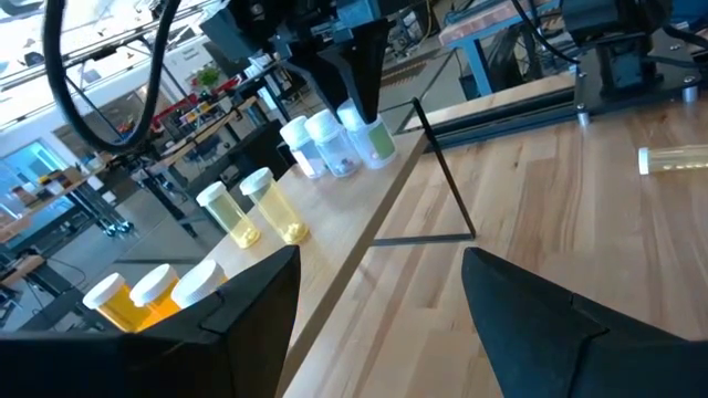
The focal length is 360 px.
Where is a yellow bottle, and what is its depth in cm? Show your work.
Location: (215, 199)
Endpoints: (206, 188), (256, 241)
Size in the image = sqrt((256 - 206)^2 + (241 - 188)^2) = 73 px
Physical size: about 6.6 cm
Depth = focal length * physical size / size in the image = 360 * 6.6 / 73 = 32.5 cm
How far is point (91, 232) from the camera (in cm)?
442.0
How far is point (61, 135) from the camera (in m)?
4.421
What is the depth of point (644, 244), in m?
0.306
